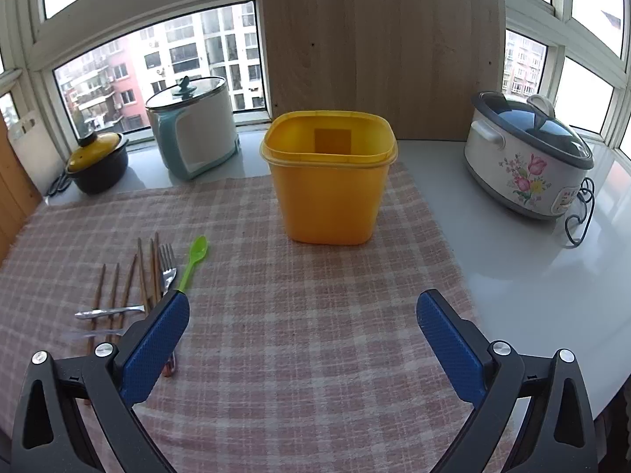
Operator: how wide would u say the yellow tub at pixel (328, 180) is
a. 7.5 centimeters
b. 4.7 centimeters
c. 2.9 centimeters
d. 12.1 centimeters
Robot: d.
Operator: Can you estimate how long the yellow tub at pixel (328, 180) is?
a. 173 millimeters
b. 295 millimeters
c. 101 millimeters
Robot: a.
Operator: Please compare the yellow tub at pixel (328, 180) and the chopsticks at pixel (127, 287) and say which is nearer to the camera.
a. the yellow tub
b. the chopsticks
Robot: a.
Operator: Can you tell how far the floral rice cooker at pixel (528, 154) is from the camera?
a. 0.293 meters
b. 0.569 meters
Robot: a.
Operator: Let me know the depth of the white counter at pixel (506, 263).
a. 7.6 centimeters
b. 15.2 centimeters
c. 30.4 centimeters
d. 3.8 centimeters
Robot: c.
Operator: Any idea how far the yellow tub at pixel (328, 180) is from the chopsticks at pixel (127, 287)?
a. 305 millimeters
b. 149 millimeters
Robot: a.
